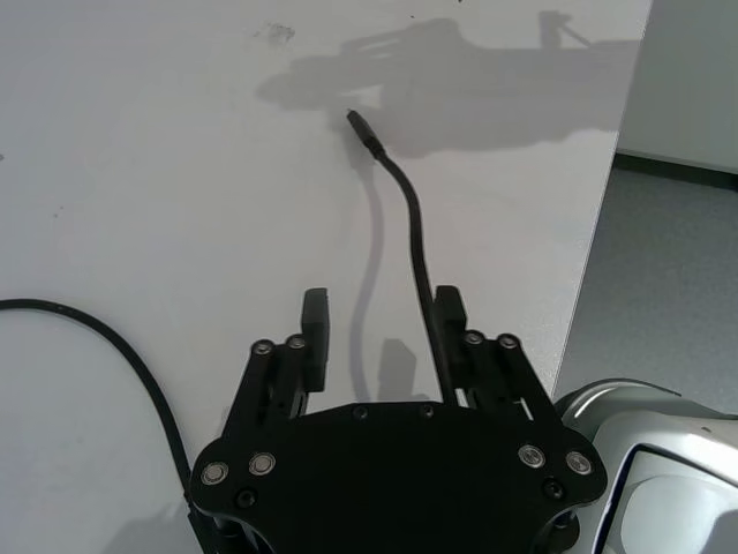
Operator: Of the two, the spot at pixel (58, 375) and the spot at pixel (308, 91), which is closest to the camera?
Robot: The spot at pixel (58, 375).
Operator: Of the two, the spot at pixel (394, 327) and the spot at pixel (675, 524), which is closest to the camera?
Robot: The spot at pixel (394, 327).
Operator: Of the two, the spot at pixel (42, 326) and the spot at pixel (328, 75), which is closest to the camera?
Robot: The spot at pixel (42, 326).
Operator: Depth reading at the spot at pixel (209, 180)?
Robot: 24.1 cm.
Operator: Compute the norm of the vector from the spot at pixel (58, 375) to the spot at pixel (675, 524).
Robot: 63.6 cm.
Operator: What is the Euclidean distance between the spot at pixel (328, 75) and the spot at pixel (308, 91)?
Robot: 1.5 cm.
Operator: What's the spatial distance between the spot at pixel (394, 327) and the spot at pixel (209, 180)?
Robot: 12.8 cm.
